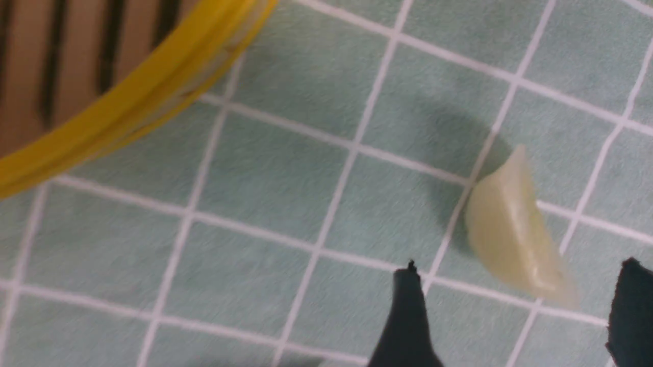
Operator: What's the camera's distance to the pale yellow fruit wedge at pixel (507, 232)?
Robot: 18.2 cm
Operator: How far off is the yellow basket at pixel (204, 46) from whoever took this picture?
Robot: 10.2 cm
